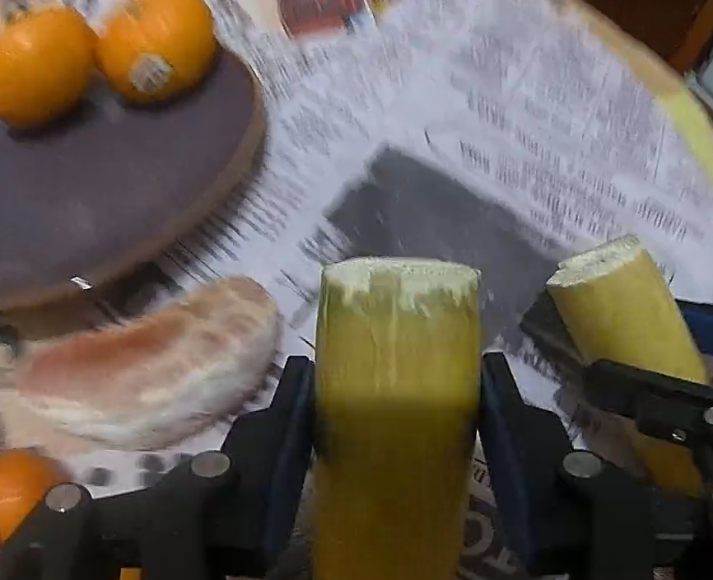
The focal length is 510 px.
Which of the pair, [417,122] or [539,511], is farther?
[417,122]

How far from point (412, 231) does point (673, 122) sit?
0.195m

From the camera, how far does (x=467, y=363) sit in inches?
4.09

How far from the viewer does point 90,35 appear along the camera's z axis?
0.202m

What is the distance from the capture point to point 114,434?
0.474 ft

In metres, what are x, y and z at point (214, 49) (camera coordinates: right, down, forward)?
(-0.075, -0.120, 0.230)

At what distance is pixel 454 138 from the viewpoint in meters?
0.228

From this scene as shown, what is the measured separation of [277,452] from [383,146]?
0.549 ft

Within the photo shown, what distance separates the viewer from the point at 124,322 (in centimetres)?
17.6

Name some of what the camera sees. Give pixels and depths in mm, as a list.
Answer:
- board (69,203): 196 mm

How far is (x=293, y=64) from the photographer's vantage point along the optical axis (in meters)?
0.241

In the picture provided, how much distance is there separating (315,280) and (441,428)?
10.4cm

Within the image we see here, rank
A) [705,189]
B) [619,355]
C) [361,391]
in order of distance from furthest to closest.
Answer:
1. [705,189]
2. [619,355]
3. [361,391]

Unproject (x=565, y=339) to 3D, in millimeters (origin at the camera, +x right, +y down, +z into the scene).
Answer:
(82, 21, 188)

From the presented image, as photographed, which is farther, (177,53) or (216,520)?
(177,53)

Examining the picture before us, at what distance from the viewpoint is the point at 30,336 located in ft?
0.562

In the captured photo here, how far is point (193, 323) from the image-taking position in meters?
0.164

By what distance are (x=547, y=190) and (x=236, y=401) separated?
0.163 metres
